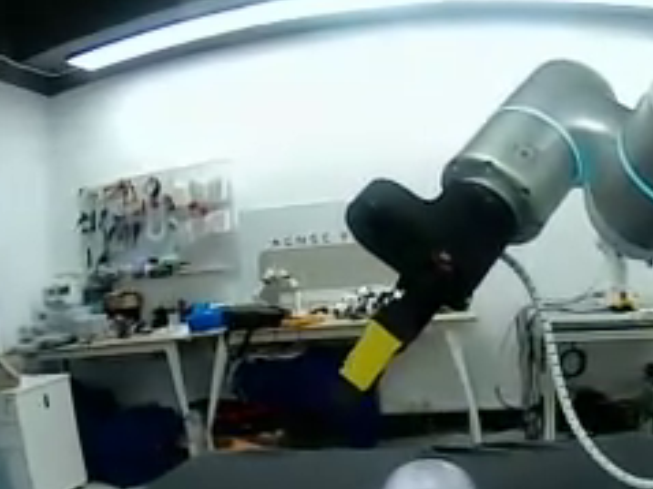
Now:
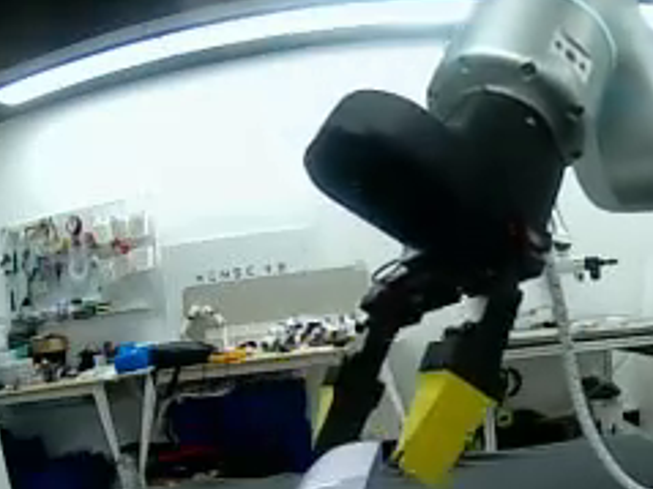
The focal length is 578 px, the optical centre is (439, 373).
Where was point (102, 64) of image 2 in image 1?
[182, 33]
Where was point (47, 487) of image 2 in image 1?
[115, 438]
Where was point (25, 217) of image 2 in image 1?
[104, 178]
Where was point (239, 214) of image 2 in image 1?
[317, 183]
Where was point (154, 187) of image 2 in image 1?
[234, 152]
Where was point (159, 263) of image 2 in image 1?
[236, 227]
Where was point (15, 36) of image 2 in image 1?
[93, 5]
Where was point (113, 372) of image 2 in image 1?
[186, 332]
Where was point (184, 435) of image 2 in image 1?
[253, 394]
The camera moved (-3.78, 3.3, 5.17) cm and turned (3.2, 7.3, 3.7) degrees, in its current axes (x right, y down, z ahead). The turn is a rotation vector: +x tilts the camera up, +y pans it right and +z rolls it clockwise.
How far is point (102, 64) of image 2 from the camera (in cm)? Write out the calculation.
Match in image 1: (182, 33)
Lens distortion: too large to triangulate
Estimated depth ≈ 243.7 cm
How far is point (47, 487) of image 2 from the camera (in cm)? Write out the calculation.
Match in image 1: (115, 438)
Lens distortion: too large to triangulate
Estimated depth ≈ 232.3 cm
